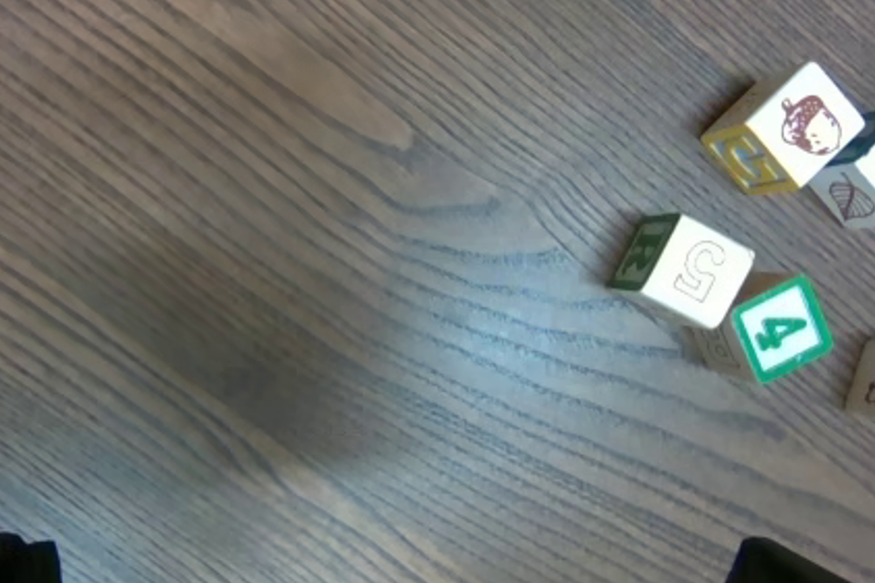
width of the pale picture cube at (683, 270) in scene = 4 centimeters.
